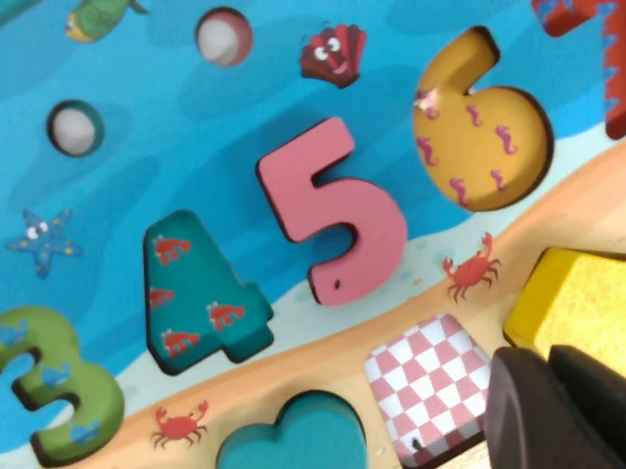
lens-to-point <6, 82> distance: 4.9 in.
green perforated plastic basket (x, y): No green perforated plastic basket in view.
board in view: Yes.
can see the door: No.
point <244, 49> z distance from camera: 5.1 in.
